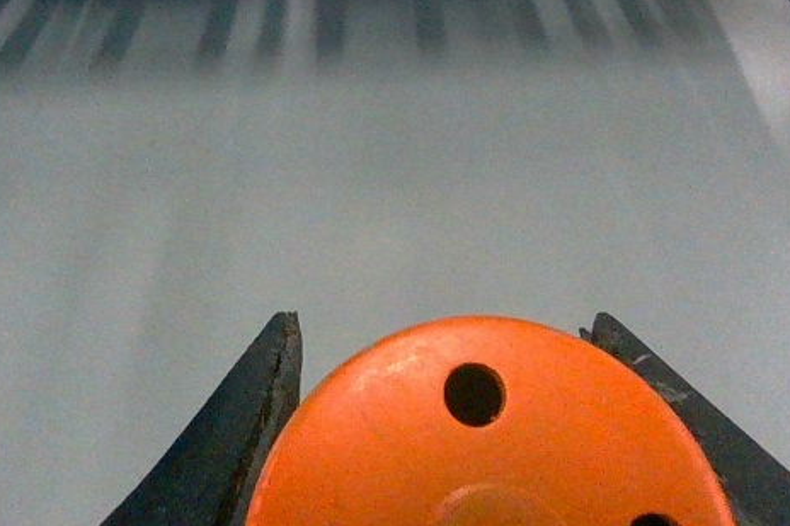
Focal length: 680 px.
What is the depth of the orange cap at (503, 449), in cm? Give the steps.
Real size ≈ 4.3 cm
Opposite edges: (273, 449), (698, 449)
Apparent size = 698 - 273 = 425 px
Distance = focal length * real size / apparent size = 680 * 4.3 / 425 = 6.9 cm
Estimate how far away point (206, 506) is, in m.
0.064
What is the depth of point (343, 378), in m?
0.070
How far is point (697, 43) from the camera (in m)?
1.111
